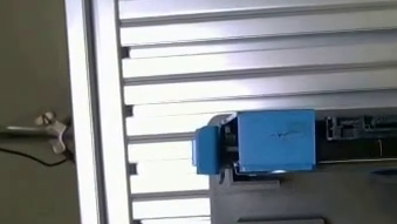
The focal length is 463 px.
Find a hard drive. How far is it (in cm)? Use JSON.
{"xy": [367, 140], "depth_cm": 15.8}
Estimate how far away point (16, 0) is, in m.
1.15
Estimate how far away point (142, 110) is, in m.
0.32
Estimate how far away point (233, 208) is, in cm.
31.0
